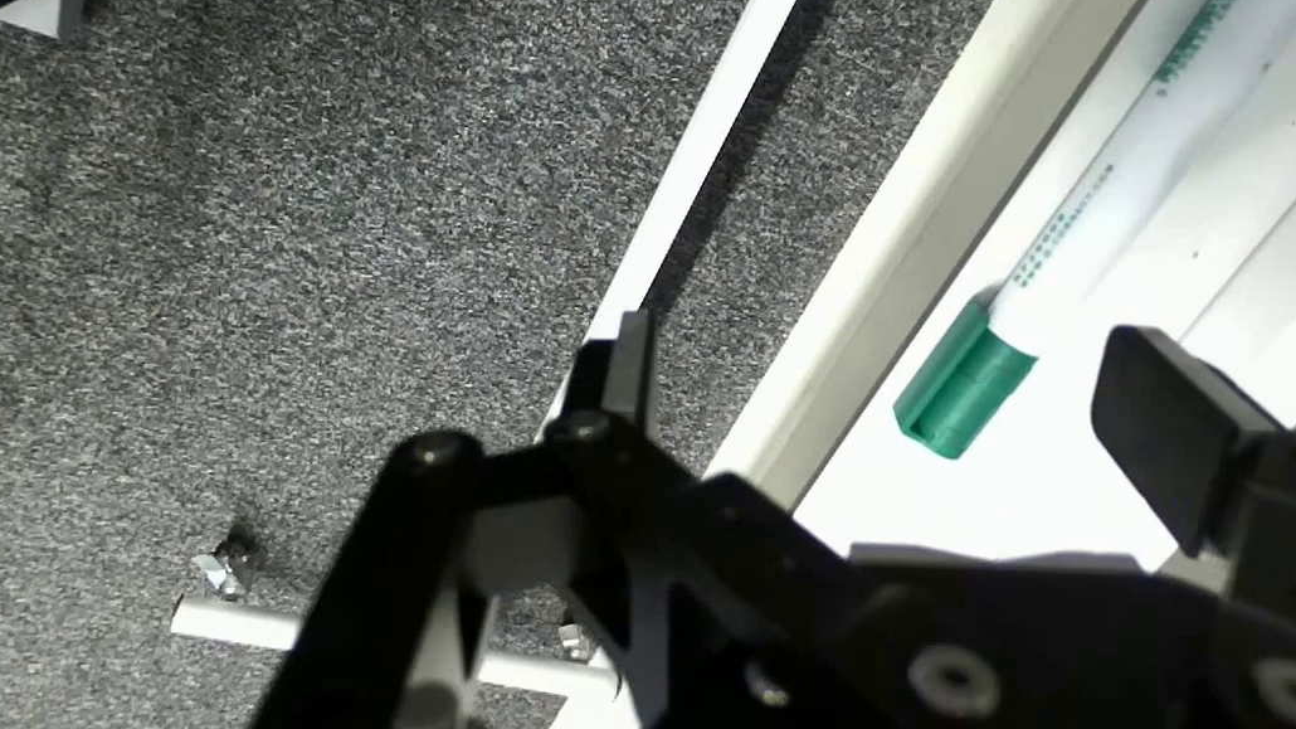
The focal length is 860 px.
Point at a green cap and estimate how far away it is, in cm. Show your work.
Position in the image: (973, 370)
Endpoints: (918, 441), (998, 337)
Size in pixels = √((998 - 918)² + (441 - 337)²) = 131 px
True size ≈ 3.2 cm
Depth = focal length × true size / size in pixels = 860 × 3.2 / 131 = 21.0 cm
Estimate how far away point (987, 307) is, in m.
0.210
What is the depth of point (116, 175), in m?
0.812
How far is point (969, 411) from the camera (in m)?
0.213
